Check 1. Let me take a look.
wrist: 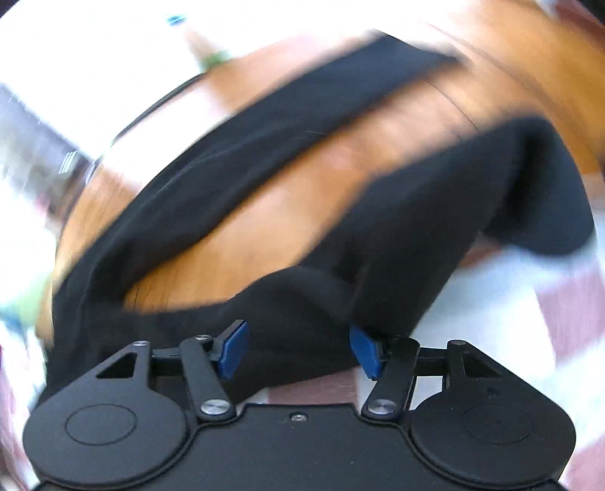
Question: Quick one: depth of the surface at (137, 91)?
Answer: approx. 40.1 inches

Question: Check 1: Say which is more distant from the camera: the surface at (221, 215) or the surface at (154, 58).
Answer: the surface at (154, 58)

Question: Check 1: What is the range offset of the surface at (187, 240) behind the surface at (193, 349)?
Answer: approx. 8.5 inches

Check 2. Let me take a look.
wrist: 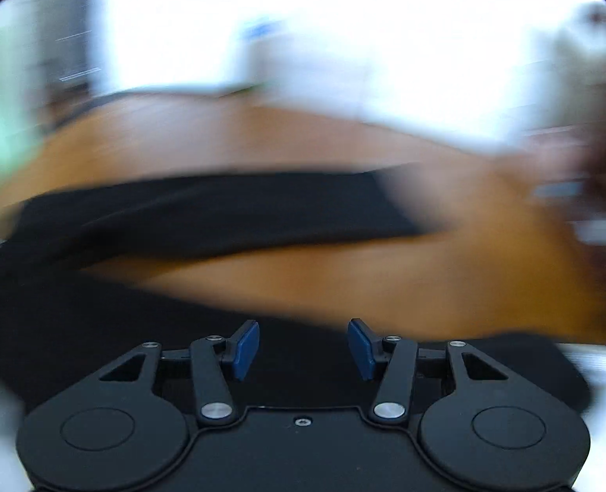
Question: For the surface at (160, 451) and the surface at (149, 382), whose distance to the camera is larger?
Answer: the surface at (149, 382)

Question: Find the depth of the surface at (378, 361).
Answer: approx. 3.5 inches

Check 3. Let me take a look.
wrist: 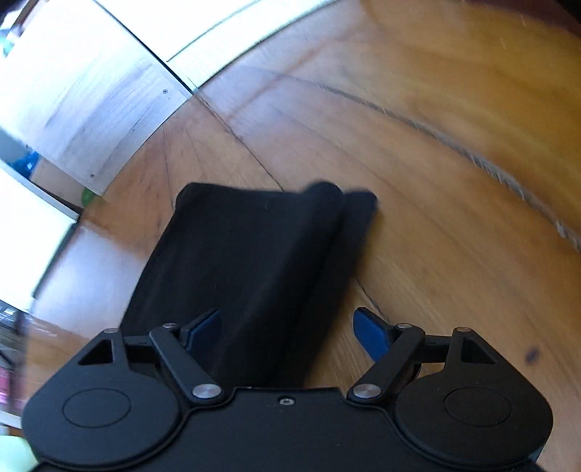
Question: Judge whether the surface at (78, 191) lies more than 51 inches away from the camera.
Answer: nope

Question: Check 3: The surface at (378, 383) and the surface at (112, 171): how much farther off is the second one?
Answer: approx. 24.2 inches

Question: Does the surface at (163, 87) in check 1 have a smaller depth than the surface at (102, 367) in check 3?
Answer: nope

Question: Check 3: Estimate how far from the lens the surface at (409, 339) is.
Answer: approx. 3.3 inches

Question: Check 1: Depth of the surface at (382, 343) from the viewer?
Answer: approx. 3.7 inches

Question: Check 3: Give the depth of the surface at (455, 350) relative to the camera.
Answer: approx. 2.8 inches

